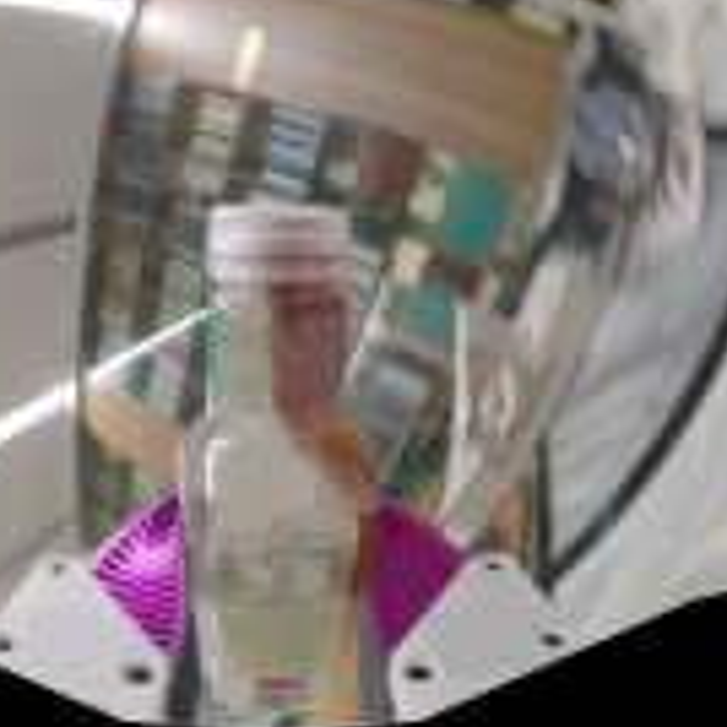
<question>Depth estimate for pixel column 46, row 116, please. Tell me briefly.</question>
<answer>Roughly 2.05 meters from the viewpoint.</answer>
<question>Based on this photo, what's the distance between pixel column 181, row 111 and pixel column 154, row 371? Tell me briefly.</question>
<answer>Roughly 1.77 meters.</answer>
<question>Is pixel column 404, row 62 farther from the camera than pixel column 648, row 127, or is it the other way around? Answer in a sentence.</question>
<answer>Pixel column 404, row 62 is the more distant one.</answer>
